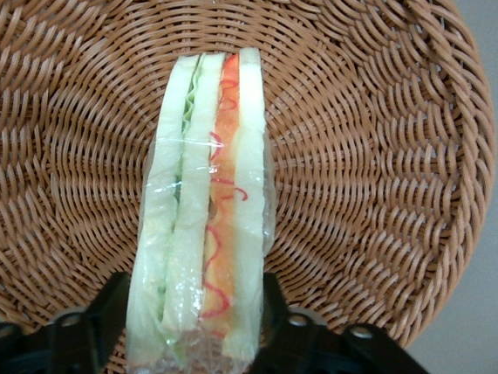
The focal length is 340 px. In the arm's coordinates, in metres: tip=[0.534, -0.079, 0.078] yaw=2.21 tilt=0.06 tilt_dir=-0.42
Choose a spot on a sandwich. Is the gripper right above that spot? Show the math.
Sandwich: at (201, 244)
Going straight down, the gripper lands at: (196, 287)
Error right in the image ≈ 0.006 m
Error up in the image ≈ 0.034 m
Image right, in the arm's axes = (cos(yaw), sin(yaw)) = (cos(2.21), sin(2.21)) = (-0.597, 0.803)
Image up, in the arm's axes = (-sin(yaw), cos(yaw)) = (-0.803, -0.597)
Move = error right × image right + error up × image up = 0.006 × (-0.597, 0.803) + 0.034 × (-0.803, -0.597) = (-0.031, -0.015) m
Target = tip + move = (0.534, -0.079) + (-0.031, -0.015) = (0.503, -0.094) m
Distance to move = √((-0.031)² + (-0.015)²) = 0.034 m
Lined up (within 0.02 m)? 0.034 ≥ 0.02, so no
